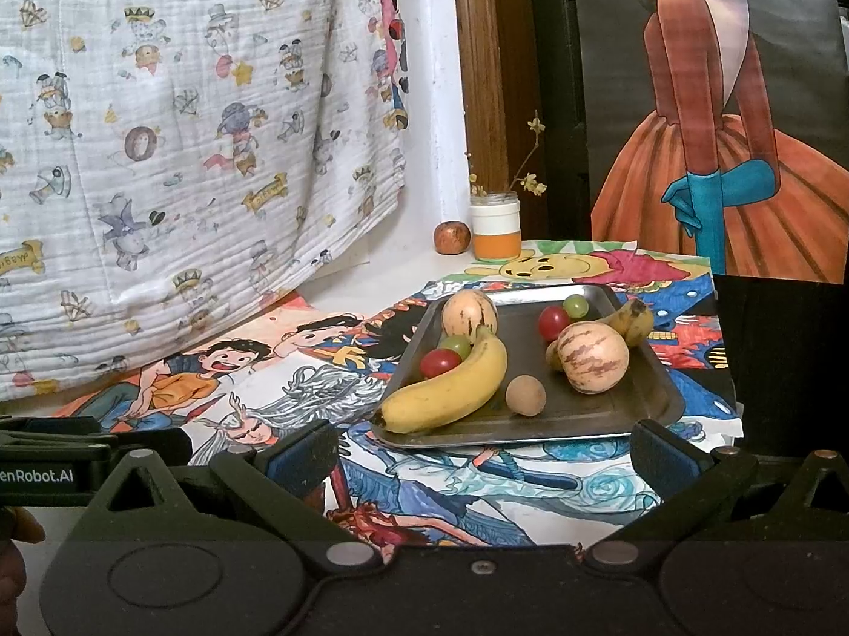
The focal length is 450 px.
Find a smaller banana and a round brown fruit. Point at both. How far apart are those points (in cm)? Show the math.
Smaller banana: at (630, 321), depth ≈ 30.8 cm
Round brown fruit: at (524, 394), depth ≈ 29.5 cm
Offset in the image plane ≈ 9.0 cm
Depth offset = 30.8 - 29.5 = 1.3 cm
Total distance = √(offset in the image plane² + depth offset²) = √(9.0² + 1.3²) = 9.1 cm
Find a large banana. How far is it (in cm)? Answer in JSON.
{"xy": [447, 390], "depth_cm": 28.7}
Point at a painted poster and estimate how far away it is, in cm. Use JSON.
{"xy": [719, 138], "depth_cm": 78.7}
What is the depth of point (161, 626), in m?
0.033
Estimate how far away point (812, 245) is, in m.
0.770
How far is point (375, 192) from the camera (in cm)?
65.0
